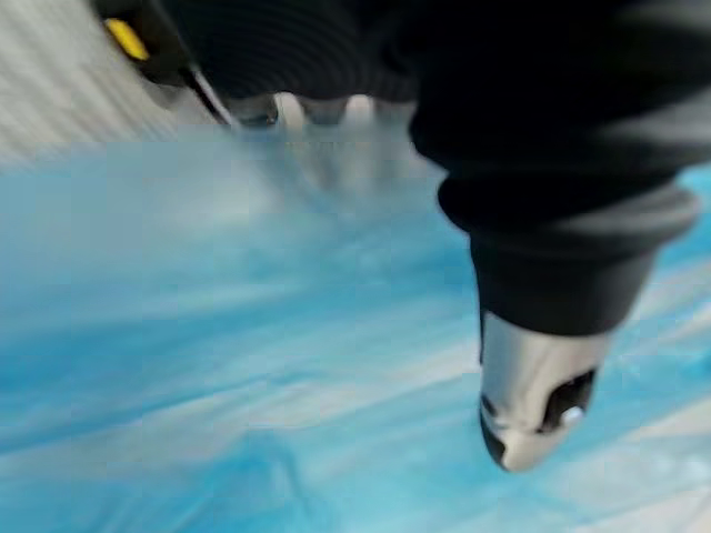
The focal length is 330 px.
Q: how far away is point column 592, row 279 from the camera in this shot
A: Approximately 6.2 centimetres.
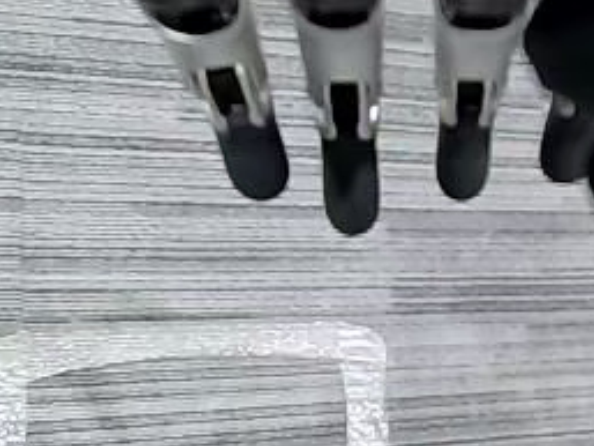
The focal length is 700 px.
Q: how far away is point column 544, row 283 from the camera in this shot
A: Approximately 62.4 centimetres.
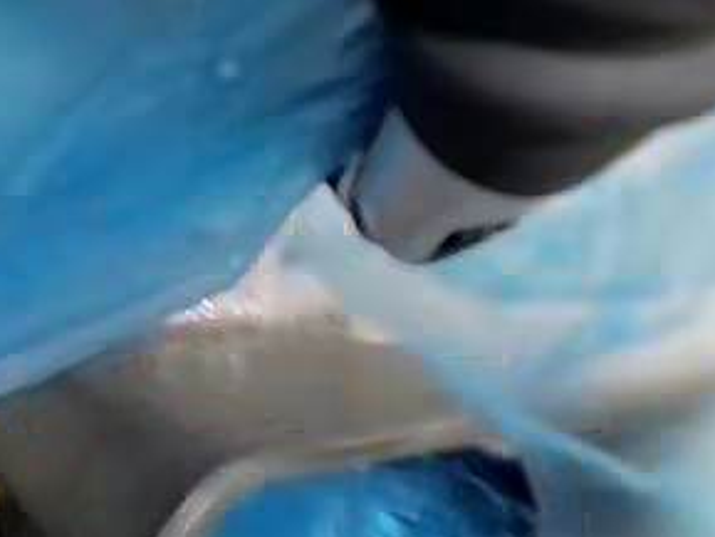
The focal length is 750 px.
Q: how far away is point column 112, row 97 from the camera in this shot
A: Approximately 7.0 centimetres.
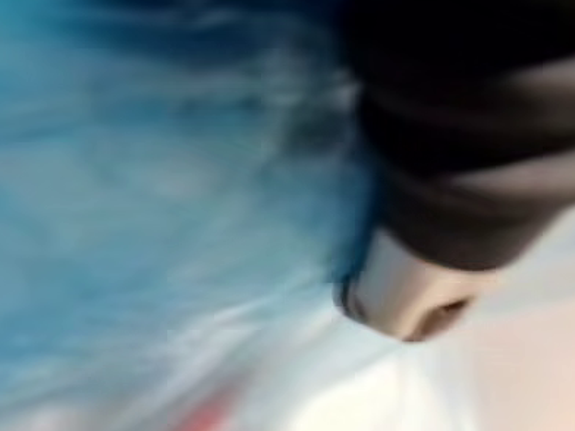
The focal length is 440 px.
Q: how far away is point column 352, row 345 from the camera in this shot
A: Approximately 15.6 centimetres.
